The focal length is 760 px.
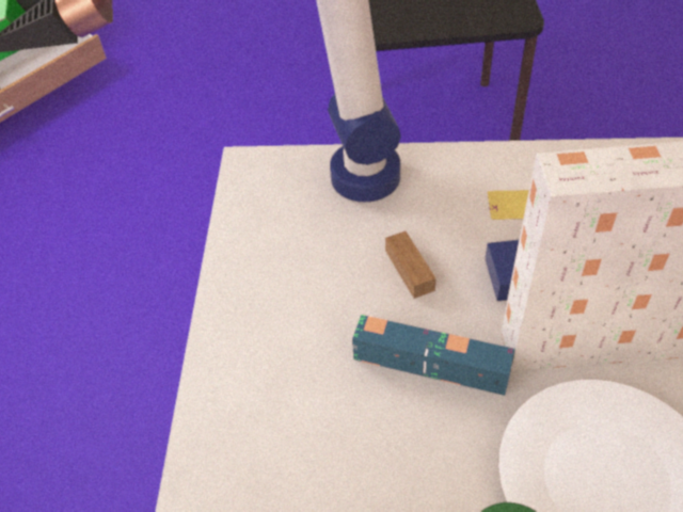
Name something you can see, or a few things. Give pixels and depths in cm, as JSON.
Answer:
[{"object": "block", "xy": [410, 265], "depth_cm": 95.1}, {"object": "box", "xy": [635, 248], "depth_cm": 71.8}]

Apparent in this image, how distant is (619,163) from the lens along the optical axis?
676 millimetres

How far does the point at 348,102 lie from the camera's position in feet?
3.115

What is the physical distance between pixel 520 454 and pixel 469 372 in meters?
0.102

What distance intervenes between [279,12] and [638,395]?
2.160 metres

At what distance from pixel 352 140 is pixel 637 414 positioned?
0.466 meters

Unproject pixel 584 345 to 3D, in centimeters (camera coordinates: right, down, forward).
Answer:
(26.8, 9.8, 84.3)

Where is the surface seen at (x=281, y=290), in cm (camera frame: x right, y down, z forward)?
(-7.7, 4.4, 96.9)

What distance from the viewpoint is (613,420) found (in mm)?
825

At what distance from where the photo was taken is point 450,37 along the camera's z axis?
1.742 m

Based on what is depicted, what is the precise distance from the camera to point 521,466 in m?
0.791

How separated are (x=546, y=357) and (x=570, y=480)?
0.138 m

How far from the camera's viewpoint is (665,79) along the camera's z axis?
2.316 metres

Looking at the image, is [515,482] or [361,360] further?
[361,360]

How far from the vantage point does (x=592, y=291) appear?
767mm

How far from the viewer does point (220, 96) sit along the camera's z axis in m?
2.377
